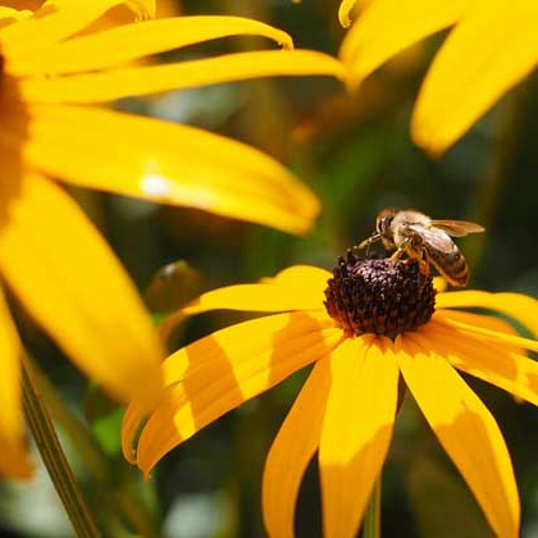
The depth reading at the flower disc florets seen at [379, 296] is 290 millimetres.
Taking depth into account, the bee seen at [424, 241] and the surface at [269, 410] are 50 millimetres apart.
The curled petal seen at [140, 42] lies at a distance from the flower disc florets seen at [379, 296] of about 56 millimetres.
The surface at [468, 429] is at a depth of 260 millimetres.
